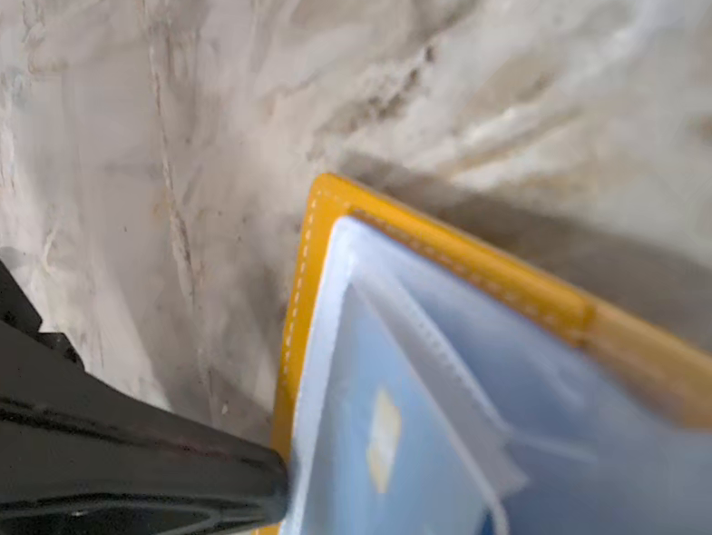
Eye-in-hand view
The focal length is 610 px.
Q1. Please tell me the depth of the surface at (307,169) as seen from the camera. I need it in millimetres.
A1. 123 mm.

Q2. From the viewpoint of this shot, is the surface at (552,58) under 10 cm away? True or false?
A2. True.

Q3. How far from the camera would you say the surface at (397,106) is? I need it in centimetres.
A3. 10.6 cm.

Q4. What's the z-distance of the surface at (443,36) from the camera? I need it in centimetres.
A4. 9.9 cm.

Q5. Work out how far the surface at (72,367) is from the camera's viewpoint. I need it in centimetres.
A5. 11.5 cm.

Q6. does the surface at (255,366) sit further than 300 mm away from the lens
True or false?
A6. False.

